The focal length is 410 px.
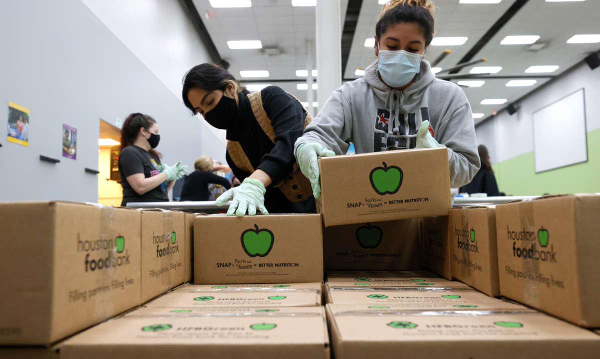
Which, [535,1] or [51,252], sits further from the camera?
[535,1]

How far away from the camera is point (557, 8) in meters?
6.29

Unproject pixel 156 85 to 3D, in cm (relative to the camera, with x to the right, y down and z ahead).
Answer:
(-172, -113, 496)

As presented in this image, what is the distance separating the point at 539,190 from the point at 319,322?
11.5 meters

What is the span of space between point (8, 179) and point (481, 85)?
9.88m

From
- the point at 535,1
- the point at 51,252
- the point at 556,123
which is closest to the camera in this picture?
the point at 51,252

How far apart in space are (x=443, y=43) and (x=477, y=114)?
607cm

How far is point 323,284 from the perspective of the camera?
1048 millimetres

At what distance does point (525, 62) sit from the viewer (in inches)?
336

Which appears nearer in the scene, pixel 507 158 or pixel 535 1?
pixel 535 1

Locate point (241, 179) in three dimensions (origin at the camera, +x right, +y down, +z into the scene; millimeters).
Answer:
(-249, 1, 1752)

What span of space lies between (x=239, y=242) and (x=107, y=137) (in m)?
3.45

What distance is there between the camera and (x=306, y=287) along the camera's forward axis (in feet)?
3.25

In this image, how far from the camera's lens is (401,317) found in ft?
2.16

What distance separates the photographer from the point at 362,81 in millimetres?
1472

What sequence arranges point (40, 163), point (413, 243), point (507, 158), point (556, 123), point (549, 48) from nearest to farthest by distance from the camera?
point (413, 243), point (40, 163), point (549, 48), point (556, 123), point (507, 158)

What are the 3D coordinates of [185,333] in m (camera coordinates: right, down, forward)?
(-0.17, 0.22, 0.60)

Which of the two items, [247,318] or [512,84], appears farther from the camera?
[512,84]

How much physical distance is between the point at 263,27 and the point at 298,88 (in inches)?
143

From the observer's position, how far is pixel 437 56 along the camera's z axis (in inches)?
311

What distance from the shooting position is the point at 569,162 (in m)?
9.03

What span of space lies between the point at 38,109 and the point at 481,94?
34.0ft

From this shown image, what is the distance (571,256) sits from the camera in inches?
25.0
